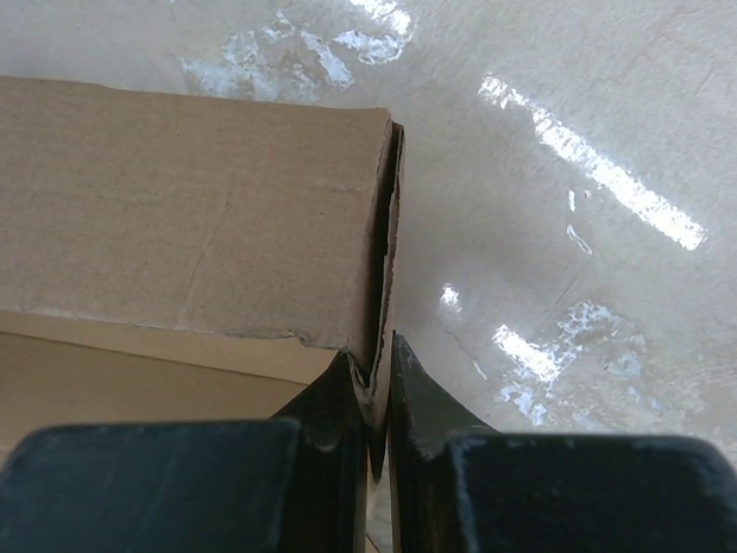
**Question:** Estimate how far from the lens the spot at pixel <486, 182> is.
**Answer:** Looks like 22.1cm.

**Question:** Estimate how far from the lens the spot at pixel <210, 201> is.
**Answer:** Looks like 9.0cm.

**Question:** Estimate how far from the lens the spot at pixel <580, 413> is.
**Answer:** Looks like 24.1cm.

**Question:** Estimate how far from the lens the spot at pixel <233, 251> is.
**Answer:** Looks like 8.3cm.

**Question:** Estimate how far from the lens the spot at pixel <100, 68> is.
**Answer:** Looks like 25.6cm.

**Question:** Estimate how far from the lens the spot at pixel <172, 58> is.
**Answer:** Looks like 24.4cm.

